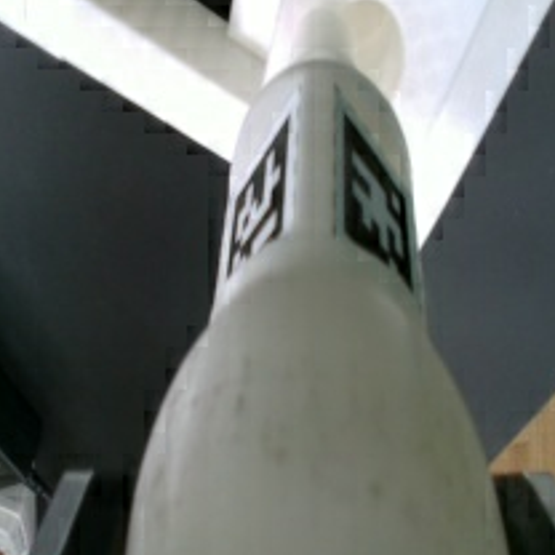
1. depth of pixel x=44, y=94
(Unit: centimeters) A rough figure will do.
Pixel x=44, y=94 sits about 22 centimeters away.
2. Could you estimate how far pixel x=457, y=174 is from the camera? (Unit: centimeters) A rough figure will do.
Depth: 19 centimeters.
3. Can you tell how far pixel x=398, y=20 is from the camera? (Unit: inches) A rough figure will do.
Approximately 5 inches.
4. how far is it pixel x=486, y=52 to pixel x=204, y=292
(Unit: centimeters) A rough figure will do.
Roughly 18 centimeters.
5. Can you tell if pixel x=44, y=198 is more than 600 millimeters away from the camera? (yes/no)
no
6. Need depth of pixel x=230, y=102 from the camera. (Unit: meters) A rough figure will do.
0.18 meters from the camera.
